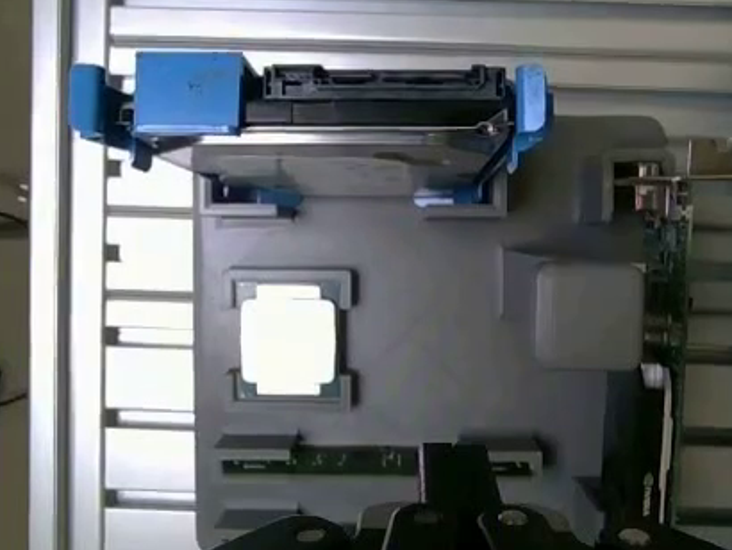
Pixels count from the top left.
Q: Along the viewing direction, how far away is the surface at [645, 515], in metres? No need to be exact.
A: 0.25 m
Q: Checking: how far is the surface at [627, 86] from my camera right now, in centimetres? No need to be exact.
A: 32 cm
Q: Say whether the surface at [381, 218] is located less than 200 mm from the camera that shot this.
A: Nope
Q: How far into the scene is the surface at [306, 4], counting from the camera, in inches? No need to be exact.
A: 13 in
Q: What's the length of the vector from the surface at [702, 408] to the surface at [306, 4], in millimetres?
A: 268 mm
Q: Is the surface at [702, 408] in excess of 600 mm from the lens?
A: Nope
